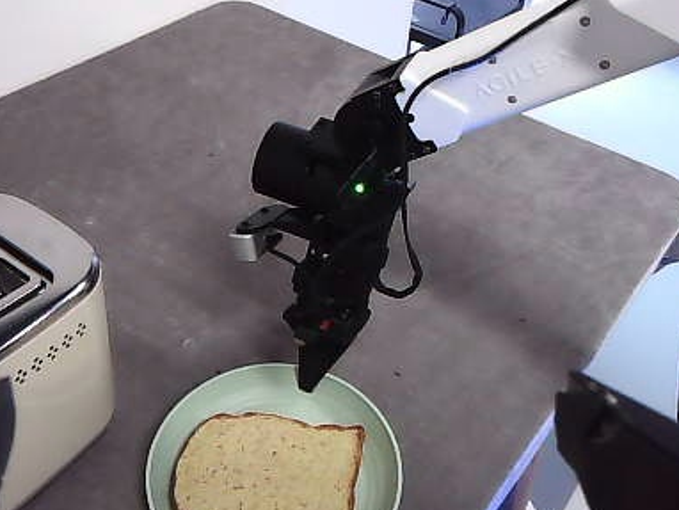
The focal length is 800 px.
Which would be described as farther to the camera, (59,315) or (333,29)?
(333,29)

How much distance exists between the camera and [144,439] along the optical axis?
66.6 cm

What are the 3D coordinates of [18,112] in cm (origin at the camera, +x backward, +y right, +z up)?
(-99.8, -40.5, 18.0)

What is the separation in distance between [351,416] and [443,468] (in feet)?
0.283

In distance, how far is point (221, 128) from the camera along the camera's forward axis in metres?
1.014

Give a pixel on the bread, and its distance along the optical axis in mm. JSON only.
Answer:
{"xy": [269, 478], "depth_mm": 627}

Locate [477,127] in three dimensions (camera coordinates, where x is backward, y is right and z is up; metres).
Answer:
(-0.589, 0.099, 0.093)

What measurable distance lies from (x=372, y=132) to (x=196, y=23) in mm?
708

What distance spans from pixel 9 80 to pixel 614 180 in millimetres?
776

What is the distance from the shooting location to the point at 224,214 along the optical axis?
89.2 cm

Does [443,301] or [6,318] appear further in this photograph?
[443,301]

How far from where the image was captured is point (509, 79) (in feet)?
1.838

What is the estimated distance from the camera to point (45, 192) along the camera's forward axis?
88.6 centimetres

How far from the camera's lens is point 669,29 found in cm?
50.7

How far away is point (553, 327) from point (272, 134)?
1.204 feet

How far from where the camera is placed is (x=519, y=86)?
1.840 ft

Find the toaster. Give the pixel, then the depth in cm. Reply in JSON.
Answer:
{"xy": [48, 365], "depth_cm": 54.0}

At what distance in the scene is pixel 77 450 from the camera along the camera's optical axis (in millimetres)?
625

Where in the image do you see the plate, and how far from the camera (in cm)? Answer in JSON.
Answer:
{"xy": [166, 494], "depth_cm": 61.9}

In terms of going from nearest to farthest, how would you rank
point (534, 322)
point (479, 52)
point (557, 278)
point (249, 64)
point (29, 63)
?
point (479, 52) → point (534, 322) → point (557, 278) → point (29, 63) → point (249, 64)
